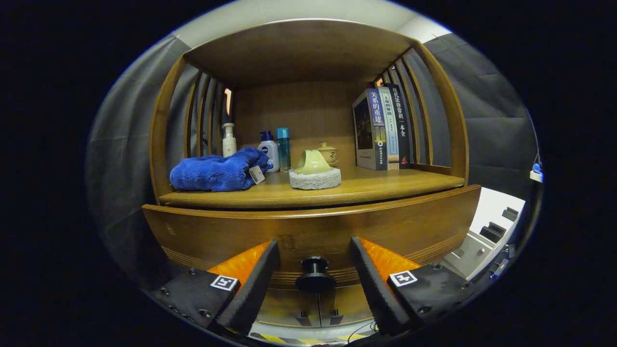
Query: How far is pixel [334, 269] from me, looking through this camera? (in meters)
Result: 0.145 m
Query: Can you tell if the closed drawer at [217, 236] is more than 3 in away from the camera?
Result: Yes
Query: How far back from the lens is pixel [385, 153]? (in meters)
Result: 0.330 m
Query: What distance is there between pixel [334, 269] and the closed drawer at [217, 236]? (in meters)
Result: 0.140 m
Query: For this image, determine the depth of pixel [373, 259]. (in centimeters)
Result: 10.1 cm
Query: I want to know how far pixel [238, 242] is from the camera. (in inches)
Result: 5.5 in
